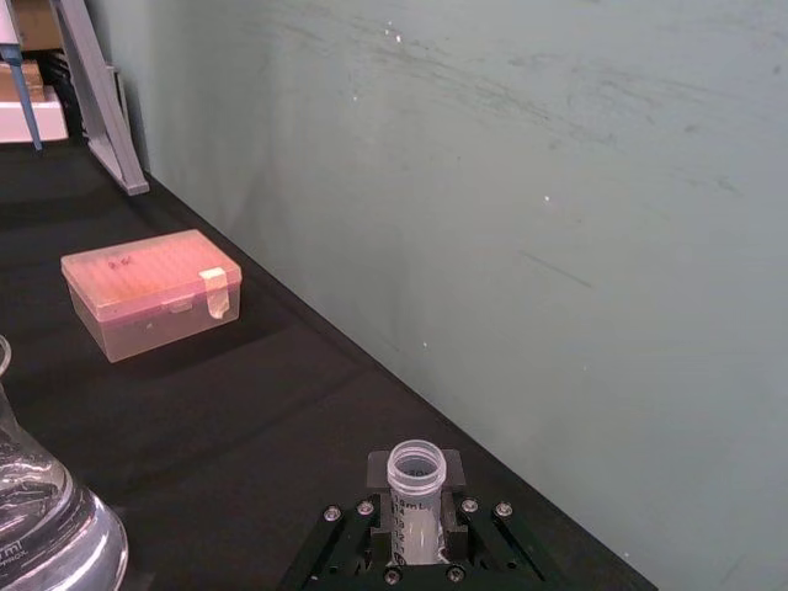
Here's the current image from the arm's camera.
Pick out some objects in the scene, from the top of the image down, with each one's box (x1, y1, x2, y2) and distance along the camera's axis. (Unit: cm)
- gray metal stand: [50, 0, 149, 196], 56.5 cm
- white plastic box: [62, 230, 241, 362], 36.7 cm
- clear glass flask: [0, 383, 128, 591], 20.6 cm

